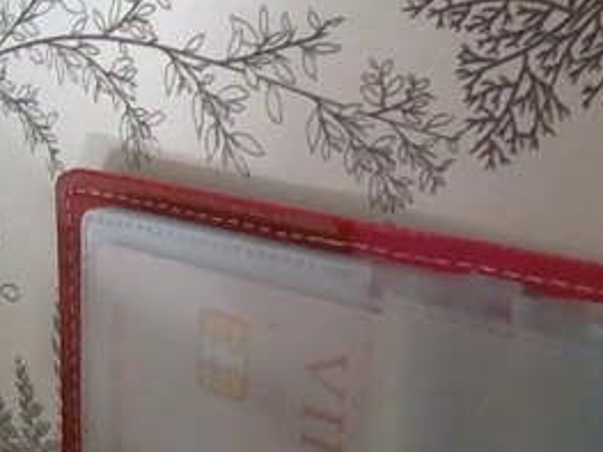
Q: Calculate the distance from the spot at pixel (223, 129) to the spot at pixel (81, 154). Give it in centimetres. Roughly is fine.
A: My estimate is 3 centimetres.
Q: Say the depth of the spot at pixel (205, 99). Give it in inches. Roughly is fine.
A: Roughly 5 inches.
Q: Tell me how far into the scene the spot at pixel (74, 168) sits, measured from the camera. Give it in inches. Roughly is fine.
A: Around 6 inches.
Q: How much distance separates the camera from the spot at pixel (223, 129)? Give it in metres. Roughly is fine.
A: About 0.13 metres from the camera.
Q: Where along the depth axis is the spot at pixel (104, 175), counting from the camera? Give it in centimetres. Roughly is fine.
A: About 15 centimetres.
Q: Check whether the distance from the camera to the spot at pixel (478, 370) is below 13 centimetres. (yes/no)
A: yes
